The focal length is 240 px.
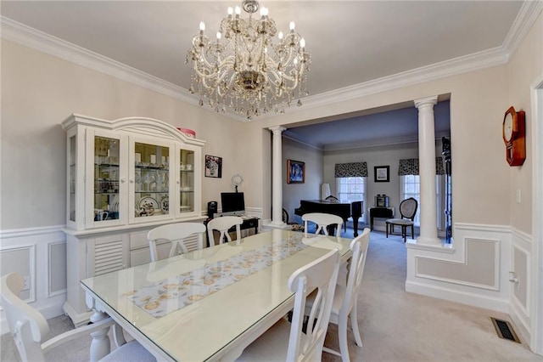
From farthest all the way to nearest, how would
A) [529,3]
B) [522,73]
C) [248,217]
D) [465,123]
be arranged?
[248,217], [465,123], [522,73], [529,3]

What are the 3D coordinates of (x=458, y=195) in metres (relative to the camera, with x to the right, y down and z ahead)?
(2.08, 0.16, 2.61)

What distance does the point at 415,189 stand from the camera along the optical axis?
247 inches

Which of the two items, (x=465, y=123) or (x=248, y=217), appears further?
(x=248, y=217)

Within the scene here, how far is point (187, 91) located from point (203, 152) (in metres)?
0.89

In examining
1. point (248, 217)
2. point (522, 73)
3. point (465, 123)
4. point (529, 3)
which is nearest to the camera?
point (529, 3)

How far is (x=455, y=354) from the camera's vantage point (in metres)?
1.75

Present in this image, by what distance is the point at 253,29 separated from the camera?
1700 millimetres

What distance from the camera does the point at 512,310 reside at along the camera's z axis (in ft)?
7.25

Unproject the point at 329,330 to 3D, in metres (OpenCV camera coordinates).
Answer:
(0.50, 1.29, 2.04)

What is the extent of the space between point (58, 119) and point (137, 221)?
1234 mm

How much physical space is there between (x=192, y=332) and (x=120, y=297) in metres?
0.49

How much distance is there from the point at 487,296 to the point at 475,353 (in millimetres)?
962

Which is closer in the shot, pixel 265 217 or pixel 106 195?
pixel 106 195

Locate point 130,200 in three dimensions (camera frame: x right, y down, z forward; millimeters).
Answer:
(-1441, 203, 2402)

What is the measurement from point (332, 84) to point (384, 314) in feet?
9.06

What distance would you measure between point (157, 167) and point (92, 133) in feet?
2.33

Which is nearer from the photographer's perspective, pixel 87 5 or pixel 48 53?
pixel 87 5

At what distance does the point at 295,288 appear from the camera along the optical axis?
0.90 m

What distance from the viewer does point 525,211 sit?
2008mm

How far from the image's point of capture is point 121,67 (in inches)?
105

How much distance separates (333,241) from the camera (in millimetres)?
2234

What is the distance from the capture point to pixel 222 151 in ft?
13.1
